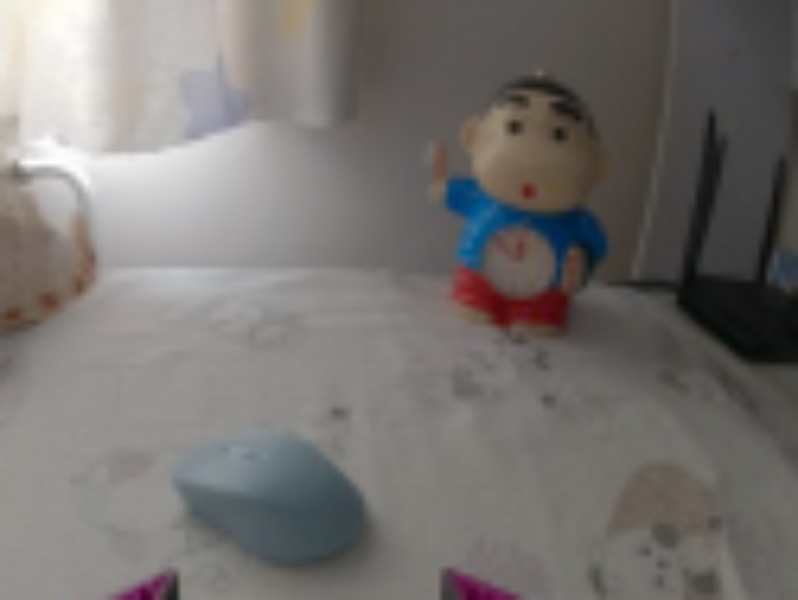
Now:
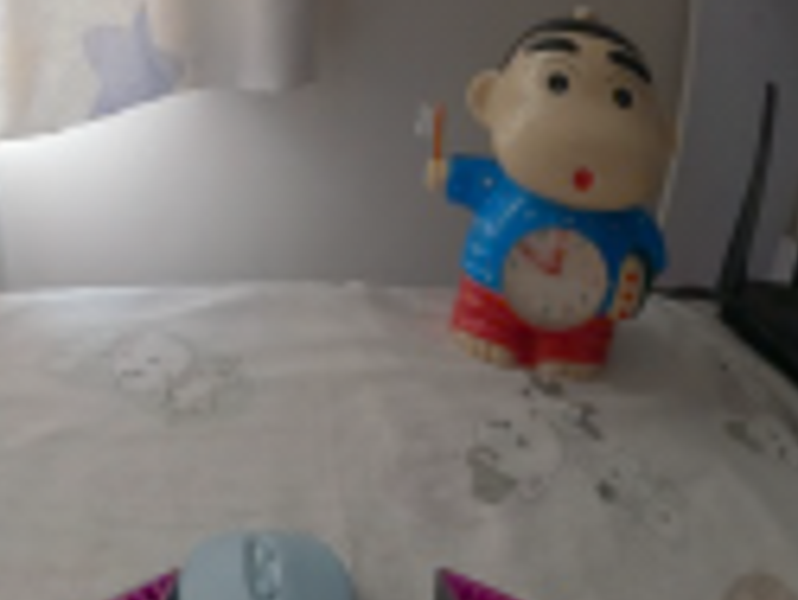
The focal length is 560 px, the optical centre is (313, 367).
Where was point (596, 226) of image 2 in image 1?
[546, 224]
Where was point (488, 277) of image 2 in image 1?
[474, 263]
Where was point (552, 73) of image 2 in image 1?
[512, 119]
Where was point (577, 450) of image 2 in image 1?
[530, 375]
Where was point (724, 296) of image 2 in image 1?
[680, 287]
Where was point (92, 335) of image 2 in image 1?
[192, 298]
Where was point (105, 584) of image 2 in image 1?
[214, 430]
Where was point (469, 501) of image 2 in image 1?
[450, 397]
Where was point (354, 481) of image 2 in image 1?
[374, 383]
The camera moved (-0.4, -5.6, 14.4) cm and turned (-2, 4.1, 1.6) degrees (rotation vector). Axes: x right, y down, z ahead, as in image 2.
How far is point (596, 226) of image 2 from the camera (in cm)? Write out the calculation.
Same point in image 1: (546, 224)
Lens distortion: too large to triangulate
Depth by eye ≈ 27.7 cm
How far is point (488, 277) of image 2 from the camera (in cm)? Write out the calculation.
Same point in image 1: (474, 263)
Lens distortion: small
Without the rotation = (474, 263) rotated by (2, -4.1, -1.6) degrees = (429, 241)
Parallax in x = 429 − 488 = -59 px
Pixels from centre = 429 − 313 = 116 px
Depth = (focal length × move right − pixels from centre × move ahead) / parallax = (560 × (-0.4) − 116 × 14.4) / (-59) = (-224 − 1670.4) / (-59) = -1894.4 / (-59) = 32.1 cm
